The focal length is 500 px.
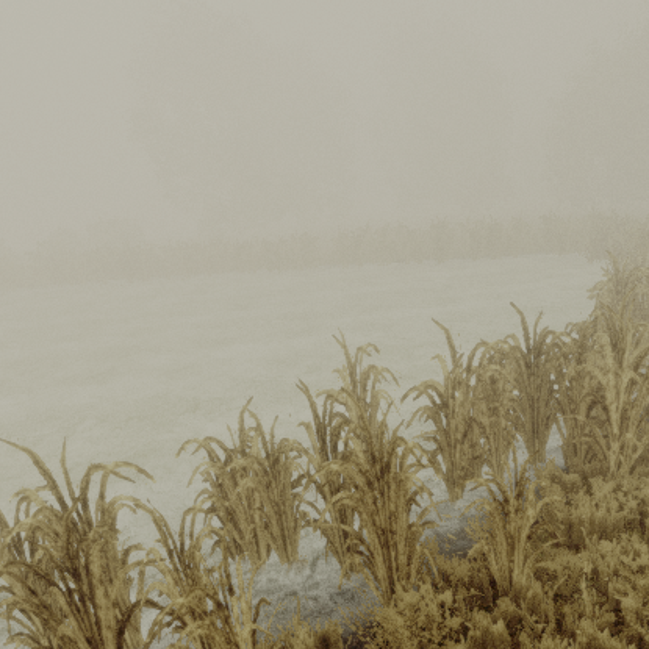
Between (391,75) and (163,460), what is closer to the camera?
(163,460)

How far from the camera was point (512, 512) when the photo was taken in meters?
3.60

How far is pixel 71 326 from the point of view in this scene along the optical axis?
1955 cm

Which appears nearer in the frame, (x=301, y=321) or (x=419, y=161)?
(x=301, y=321)

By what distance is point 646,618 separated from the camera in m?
2.87

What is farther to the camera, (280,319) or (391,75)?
(391,75)

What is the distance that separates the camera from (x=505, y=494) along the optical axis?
137 inches

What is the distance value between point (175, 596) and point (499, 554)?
2.39 meters

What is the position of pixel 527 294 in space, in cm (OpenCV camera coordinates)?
(710, -99, 1695)

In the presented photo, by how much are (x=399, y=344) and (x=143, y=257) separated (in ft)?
61.5

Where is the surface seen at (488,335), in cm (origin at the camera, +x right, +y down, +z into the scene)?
(435, 32, 1282)

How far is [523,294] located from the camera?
17.1m

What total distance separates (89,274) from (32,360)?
1539cm

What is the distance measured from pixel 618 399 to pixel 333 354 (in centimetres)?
864

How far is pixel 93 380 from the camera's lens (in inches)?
511

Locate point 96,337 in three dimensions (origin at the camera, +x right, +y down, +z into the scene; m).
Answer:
(-7.37, 0.55, 17.52)

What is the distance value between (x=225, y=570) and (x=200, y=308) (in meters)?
18.1

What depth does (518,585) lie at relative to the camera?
139 inches

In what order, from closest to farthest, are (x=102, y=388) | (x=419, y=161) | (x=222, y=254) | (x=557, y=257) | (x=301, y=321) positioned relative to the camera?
(x=102, y=388) → (x=301, y=321) → (x=557, y=257) → (x=222, y=254) → (x=419, y=161)

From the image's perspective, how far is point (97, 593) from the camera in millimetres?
3037

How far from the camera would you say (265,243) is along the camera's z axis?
26.7m

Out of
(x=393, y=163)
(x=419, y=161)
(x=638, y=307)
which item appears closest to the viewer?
(x=638, y=307)

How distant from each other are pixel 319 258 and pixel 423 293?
9226mm
